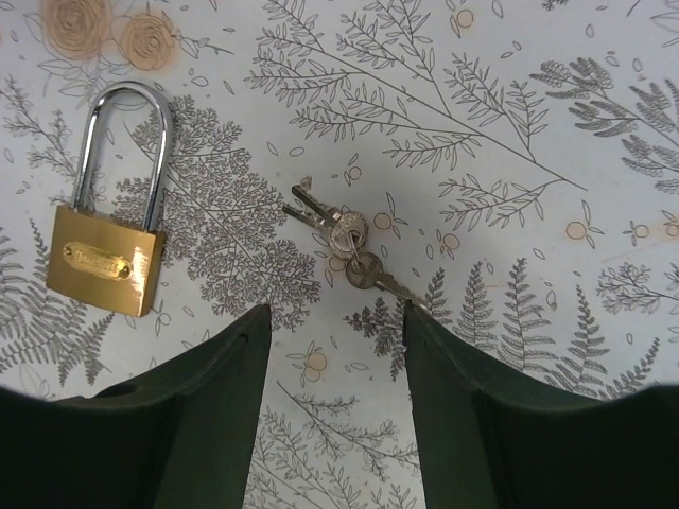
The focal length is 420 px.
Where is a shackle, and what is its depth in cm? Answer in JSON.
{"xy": [92, 129], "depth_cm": 21.3}
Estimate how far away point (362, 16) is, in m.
0.189
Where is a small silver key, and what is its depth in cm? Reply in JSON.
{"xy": [371, 275], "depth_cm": 20.4}
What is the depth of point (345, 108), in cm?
19.6
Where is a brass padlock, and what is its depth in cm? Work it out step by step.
Position in the image: (104, 260)
Endpoints: (98, 306), (130, 82)
Apparent span = √((130 − 98)² + (306 − 82)²) = 226 px
Actual span ≈ 11.4 cm
Distance from the camera = focal length × actual span / apparent span = 420 × 11.4 / 226 = 21.2 cm
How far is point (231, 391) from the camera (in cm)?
9.5
